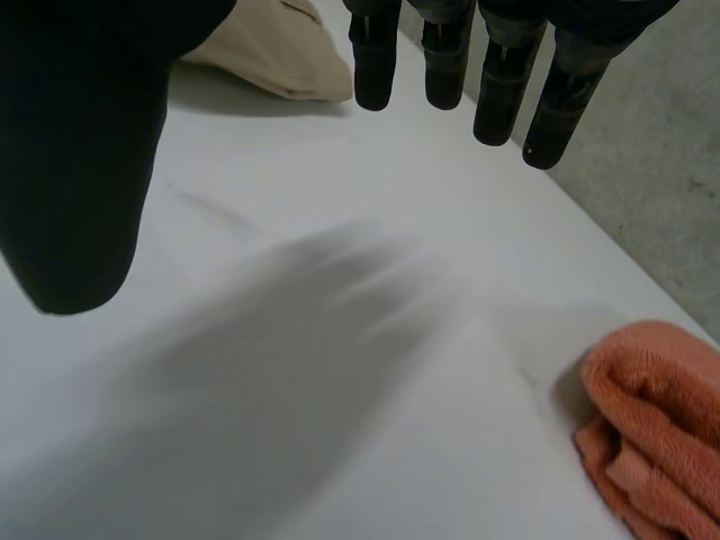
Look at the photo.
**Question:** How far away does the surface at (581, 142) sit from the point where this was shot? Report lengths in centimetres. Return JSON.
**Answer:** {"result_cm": 57.2}

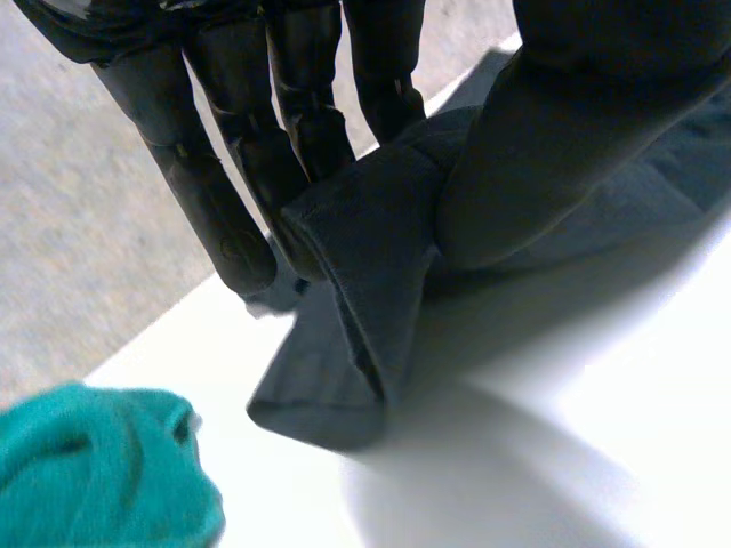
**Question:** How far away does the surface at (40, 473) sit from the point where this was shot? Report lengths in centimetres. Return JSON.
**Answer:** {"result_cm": 24.5}

